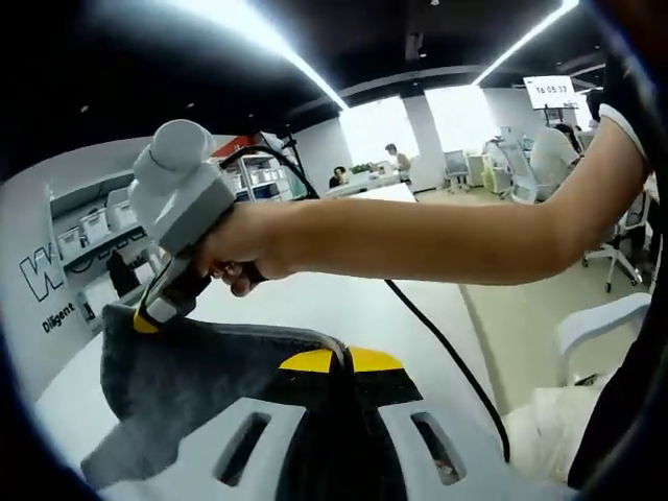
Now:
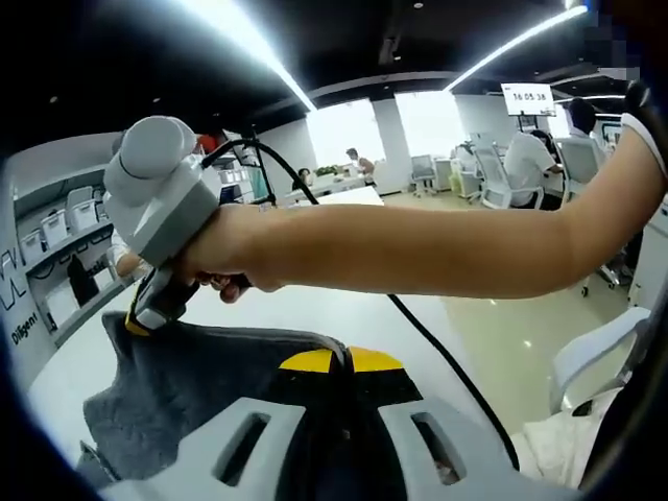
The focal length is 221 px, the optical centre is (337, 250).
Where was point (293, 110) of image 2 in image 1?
[326, 109]
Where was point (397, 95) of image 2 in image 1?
[426, 91]
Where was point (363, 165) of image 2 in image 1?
[400, 162]
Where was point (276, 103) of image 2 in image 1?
[308, 103]
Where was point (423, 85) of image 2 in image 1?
[451, 80]
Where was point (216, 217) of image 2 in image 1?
moved
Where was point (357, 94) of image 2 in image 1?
[387, 91]
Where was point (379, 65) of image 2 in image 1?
[406, 62]
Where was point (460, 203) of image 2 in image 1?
[493, 198]
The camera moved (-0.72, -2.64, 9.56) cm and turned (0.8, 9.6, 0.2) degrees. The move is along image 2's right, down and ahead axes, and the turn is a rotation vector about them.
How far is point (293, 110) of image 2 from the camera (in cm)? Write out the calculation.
Match in image 1: (326, 109)
Lens distortion: too large to triangulate
Estimated depth ≈ 459.1 cm
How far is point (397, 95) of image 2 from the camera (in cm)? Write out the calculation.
Match in image 1: (426, 91)
Lens distortion: too large to triangulate
Estimated depth ≈ 443.6 cm
